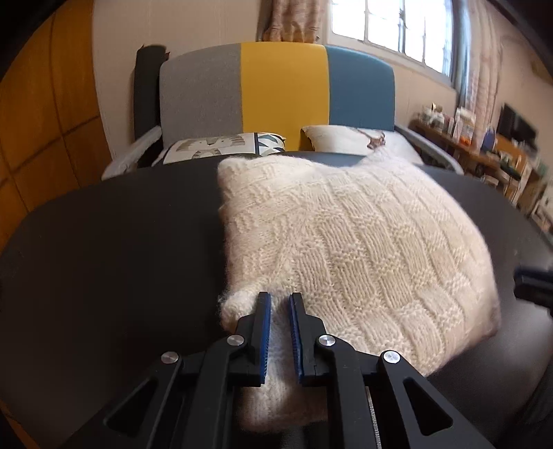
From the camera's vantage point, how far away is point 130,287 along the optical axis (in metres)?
0.189

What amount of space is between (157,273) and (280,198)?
0.155 m

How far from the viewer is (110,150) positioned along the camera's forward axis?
1.054 metres

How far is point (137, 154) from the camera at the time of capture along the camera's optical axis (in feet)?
2.000

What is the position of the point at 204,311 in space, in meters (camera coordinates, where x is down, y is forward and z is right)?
(0.064, 0.174, -0.063)

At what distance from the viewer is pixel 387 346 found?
9.0 cm

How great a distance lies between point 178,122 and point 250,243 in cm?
96.7

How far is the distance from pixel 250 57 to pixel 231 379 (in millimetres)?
1048

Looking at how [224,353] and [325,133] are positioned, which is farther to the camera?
[325,133]

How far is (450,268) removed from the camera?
109 mm

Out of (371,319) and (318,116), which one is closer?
(371,319)

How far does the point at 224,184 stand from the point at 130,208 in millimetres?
233

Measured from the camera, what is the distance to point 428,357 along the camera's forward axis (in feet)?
0.256

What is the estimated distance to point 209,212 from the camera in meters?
0.278

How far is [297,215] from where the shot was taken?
15.0 centimetres

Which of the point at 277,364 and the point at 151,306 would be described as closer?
the point at 277,364

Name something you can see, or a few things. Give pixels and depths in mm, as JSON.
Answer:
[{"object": "sweater", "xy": [349, 241], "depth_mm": 132}, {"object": "sofa", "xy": [276, 100], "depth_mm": 788}, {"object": "dark table", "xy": [103, 241], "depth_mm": 238}]

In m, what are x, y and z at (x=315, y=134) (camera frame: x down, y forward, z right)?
(-0.443, 0.804, 0.170)
